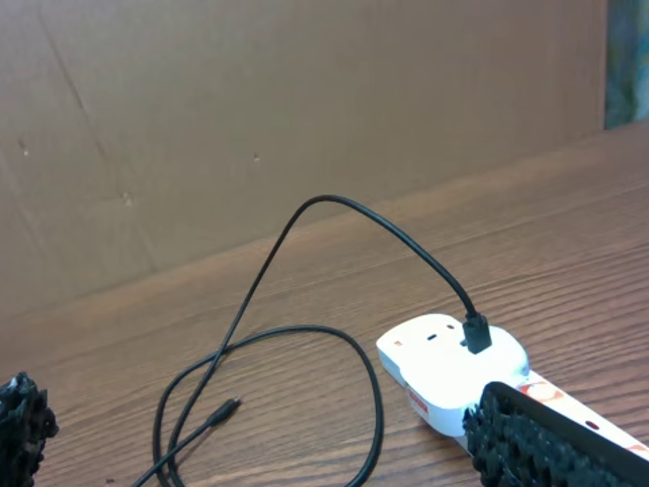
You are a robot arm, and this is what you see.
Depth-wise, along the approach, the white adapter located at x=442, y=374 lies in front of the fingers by 5.3 in.
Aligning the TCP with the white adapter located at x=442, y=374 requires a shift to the right.
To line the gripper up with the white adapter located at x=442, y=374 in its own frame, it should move 4.1 in to the right and 4.3 in down.
